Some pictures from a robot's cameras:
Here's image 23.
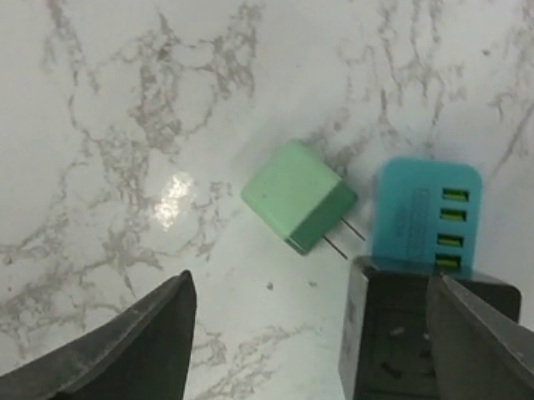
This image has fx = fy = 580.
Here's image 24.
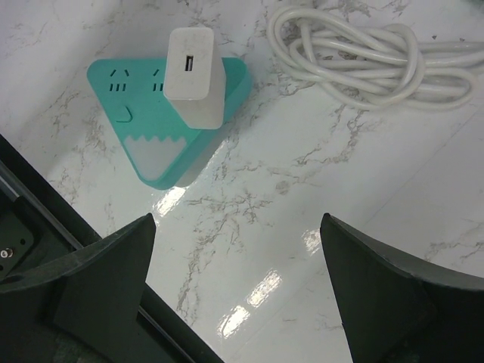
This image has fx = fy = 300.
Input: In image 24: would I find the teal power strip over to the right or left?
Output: left
